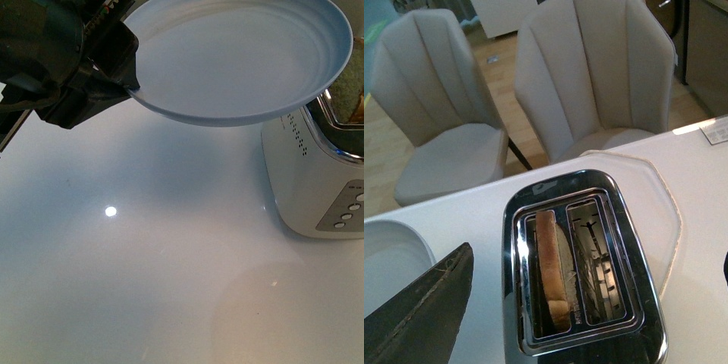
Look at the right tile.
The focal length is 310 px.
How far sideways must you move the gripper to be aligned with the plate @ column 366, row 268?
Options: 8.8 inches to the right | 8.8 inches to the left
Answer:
8.8 inches to the left
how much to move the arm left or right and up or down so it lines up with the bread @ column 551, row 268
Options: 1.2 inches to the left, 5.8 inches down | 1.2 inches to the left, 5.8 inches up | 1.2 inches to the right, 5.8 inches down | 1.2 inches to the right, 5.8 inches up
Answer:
1.2 inches to the left, 5.8 inches down
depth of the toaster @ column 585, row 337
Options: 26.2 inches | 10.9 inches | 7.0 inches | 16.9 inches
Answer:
10.9 inches
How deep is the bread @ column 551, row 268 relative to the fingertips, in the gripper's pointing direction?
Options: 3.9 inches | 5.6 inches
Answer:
5.6 inches
